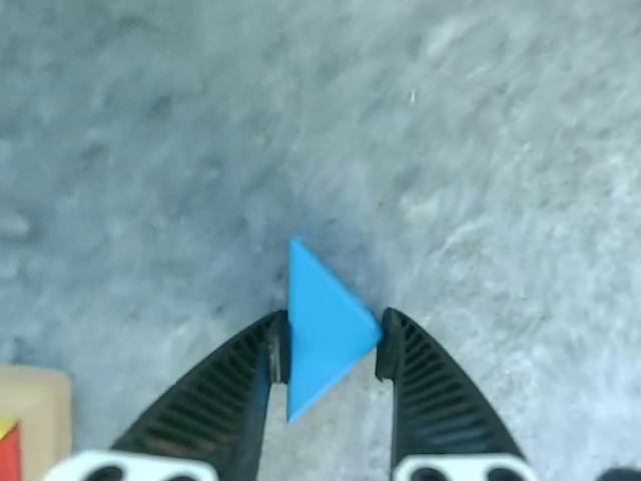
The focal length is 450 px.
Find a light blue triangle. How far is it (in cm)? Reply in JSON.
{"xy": [323, 336], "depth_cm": 11.7}
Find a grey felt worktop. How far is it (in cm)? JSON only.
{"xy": [481, 150], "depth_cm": 13.1}
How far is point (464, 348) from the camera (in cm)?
14.2
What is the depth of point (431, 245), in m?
0.136
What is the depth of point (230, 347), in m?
0.105
